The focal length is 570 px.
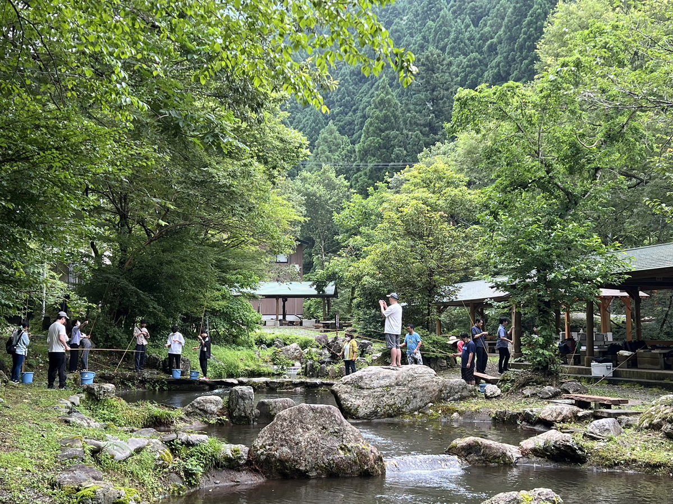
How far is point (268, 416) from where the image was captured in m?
11.8

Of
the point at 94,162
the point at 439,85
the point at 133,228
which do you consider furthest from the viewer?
the point at 439,85

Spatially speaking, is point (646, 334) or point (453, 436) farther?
point (646, 334)

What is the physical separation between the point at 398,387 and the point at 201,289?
348 inches

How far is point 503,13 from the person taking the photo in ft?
199

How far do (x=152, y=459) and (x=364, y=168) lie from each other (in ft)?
183

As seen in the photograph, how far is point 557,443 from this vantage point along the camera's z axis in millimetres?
8389

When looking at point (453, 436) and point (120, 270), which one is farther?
point (120, 270)

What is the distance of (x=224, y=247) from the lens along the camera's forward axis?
911 inches

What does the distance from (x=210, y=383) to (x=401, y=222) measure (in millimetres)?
10698

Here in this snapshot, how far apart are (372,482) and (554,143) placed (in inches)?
510

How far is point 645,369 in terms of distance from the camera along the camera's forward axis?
15.7 m

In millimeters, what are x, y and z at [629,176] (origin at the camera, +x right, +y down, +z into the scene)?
(12758, -3276, 24744)

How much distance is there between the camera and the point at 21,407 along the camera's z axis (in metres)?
8.69

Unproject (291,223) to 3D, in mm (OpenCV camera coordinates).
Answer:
(-4042, -2496, 50533)

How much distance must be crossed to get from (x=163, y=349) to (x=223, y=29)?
16.0 metres

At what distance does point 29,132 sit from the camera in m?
7.17

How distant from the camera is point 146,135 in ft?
36.5

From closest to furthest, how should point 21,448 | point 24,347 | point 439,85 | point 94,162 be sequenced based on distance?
point 21,448, point 94,162, point 24,347, point 439,85

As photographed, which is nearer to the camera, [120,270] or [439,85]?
[120,270]

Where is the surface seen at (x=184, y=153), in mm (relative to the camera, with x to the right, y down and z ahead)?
(-3784, -2458, 14142)

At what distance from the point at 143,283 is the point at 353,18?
15.2 meters

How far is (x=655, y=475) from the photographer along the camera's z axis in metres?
7.65
